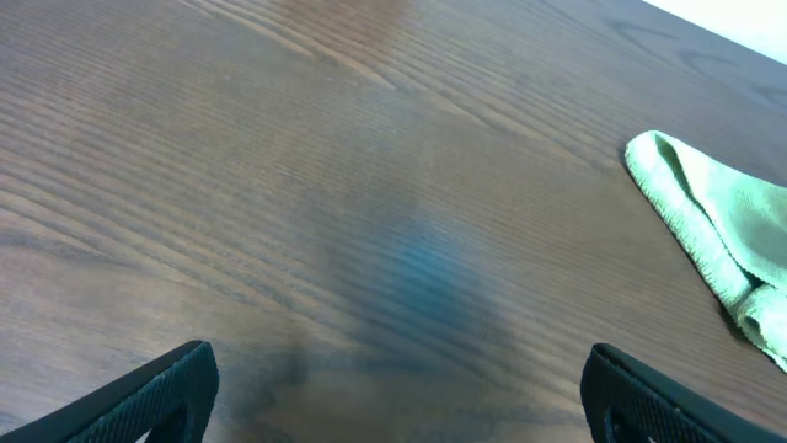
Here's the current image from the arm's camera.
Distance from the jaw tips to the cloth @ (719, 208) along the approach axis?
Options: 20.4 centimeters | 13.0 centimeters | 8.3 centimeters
20.4 centimeters
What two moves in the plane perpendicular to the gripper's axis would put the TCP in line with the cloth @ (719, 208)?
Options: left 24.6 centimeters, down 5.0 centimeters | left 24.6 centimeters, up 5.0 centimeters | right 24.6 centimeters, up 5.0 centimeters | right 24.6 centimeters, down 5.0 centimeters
right 24.6 centimeters, down 5.0 centimeters
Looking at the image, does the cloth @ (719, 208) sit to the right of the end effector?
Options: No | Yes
Yes
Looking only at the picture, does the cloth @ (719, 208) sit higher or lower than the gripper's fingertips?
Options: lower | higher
higher
